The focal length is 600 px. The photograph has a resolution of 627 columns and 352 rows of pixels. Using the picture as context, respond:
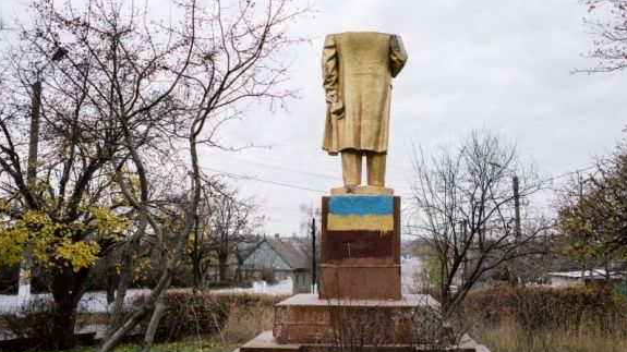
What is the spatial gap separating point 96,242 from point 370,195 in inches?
322

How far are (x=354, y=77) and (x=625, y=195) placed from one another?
766 cm

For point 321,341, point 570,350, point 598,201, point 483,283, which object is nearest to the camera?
point 321,341

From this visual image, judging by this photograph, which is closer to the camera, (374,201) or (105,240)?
(374,201)

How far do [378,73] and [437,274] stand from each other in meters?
14.2

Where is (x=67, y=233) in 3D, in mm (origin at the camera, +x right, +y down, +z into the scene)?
(-4936, 1167, 12338)

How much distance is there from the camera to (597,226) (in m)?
13.0

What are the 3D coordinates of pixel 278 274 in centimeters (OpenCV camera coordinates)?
(-286, 813, 4949)

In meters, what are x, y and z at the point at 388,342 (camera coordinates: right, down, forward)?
(0.89, 1.98, 6.97)

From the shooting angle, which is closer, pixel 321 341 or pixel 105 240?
pixel 321 341

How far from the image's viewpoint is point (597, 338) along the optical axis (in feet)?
27.7

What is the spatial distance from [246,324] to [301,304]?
8.17 meters

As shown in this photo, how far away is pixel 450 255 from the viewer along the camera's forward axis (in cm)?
1676

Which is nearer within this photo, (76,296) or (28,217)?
(28,217)

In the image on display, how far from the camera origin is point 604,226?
1281cm

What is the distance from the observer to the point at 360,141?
8.75m

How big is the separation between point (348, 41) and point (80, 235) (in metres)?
8.30

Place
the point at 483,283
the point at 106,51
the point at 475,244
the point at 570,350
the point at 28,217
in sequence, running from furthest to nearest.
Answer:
the point at 483,283 → the point at 475,244 → the point at 28,217 → the point at 570,350 → the point at 106,51

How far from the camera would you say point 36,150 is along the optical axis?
13465 mm

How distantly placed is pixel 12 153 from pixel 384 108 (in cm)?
789

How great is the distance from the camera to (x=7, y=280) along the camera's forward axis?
5.26 m

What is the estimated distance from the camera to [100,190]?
13.9m

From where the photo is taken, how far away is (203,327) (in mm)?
17246
